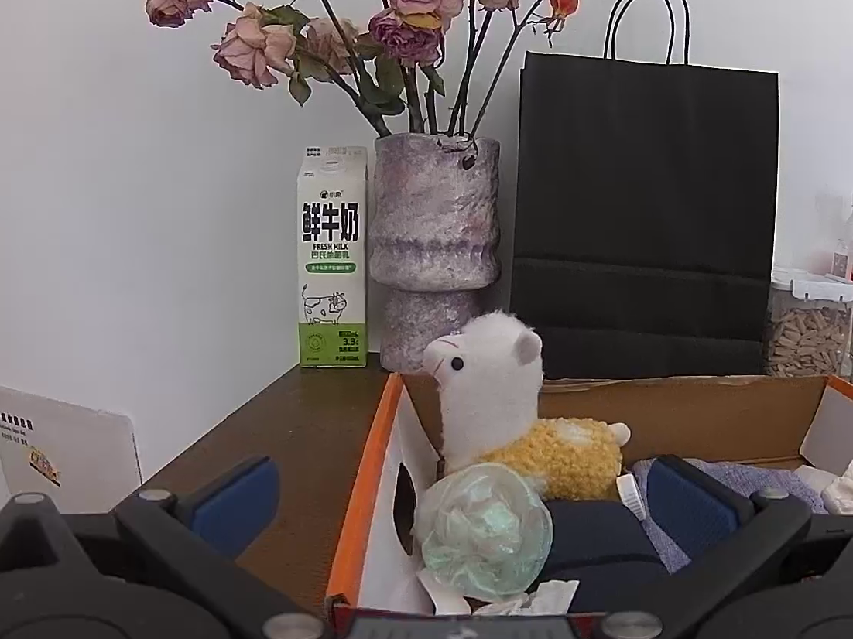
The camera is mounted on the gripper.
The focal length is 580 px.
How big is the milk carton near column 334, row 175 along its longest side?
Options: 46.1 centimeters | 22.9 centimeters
22.9 centimeters
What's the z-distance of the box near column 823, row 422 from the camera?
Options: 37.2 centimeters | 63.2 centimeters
37.2 centimeters
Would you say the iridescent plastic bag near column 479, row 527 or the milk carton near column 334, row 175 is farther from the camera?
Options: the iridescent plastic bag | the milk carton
the milk carton
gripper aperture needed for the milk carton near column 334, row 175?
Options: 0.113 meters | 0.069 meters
0.069 meters
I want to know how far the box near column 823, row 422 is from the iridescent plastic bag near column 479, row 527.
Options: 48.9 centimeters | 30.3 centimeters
30.3 centimeters
